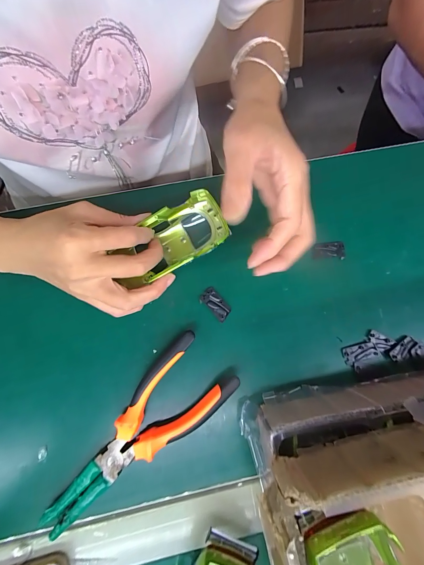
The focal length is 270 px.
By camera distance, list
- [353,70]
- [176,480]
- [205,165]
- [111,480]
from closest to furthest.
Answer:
1. [111,480]
2. [176,480]
3. [205,165]
4. [353,70]

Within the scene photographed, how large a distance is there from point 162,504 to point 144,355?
130 mm

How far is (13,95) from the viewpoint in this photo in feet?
0.627

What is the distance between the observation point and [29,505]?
9.18 inches

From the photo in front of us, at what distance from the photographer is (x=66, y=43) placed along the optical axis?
0.584ft

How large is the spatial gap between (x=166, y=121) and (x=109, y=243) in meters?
0.178

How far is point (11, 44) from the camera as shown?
0.171 meters

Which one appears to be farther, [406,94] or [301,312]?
[406,94]

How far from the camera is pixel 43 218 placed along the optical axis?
0.726 ft

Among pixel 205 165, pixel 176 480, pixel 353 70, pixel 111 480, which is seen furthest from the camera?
pixel 353 70

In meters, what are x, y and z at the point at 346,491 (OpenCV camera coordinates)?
(0.077, 0.119, 0.152)

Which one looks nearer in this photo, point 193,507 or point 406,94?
point 193,507

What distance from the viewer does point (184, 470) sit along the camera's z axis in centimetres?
25.4

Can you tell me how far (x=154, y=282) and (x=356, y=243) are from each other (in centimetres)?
21.5

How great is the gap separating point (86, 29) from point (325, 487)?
0.327m

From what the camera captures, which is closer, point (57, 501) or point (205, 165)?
point (57, 501)

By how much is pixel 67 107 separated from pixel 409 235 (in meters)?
0.351

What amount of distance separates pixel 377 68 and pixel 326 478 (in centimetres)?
149.9

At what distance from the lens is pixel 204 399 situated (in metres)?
0.241

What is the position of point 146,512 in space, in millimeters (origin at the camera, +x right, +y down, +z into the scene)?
(-58, 202, 234)

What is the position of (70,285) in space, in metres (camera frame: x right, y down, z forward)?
(-0.119, 0.002, 0.224)

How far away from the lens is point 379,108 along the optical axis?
0.536m

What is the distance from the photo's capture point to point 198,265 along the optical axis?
0.272m
